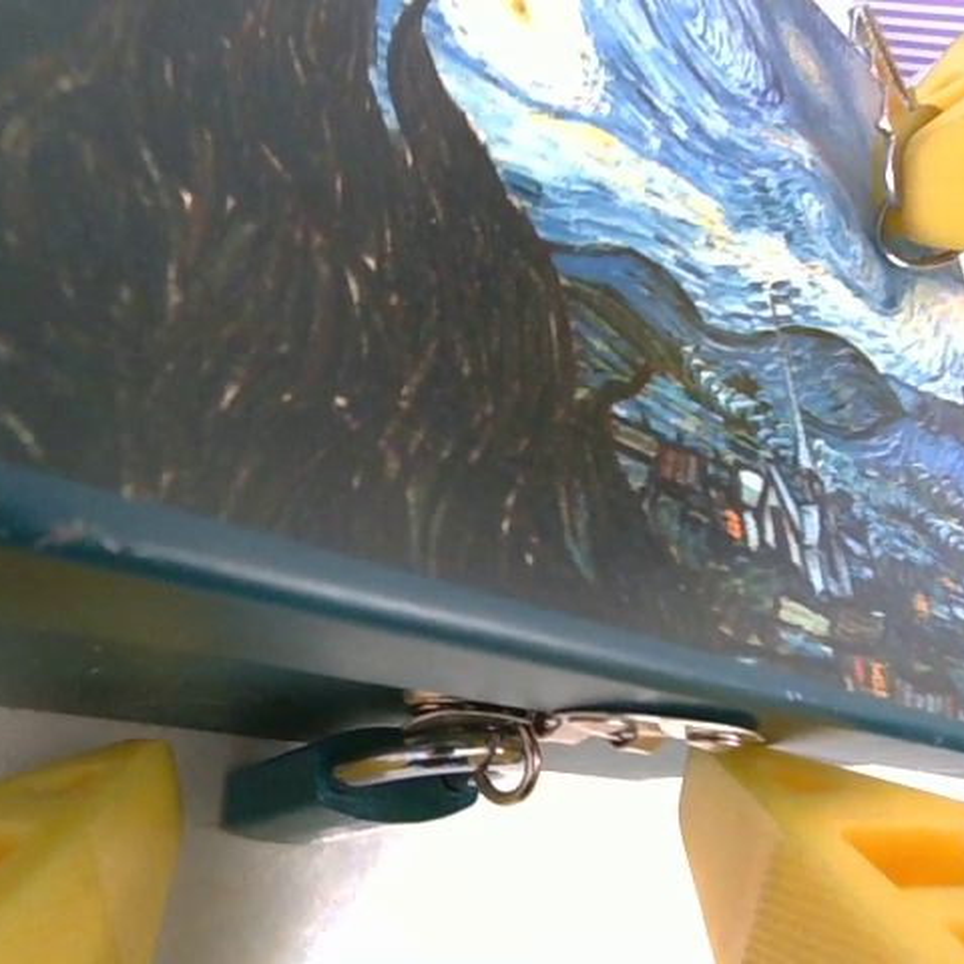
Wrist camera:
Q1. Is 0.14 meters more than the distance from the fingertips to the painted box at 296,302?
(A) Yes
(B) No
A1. A

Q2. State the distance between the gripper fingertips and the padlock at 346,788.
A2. 11 millimeters.

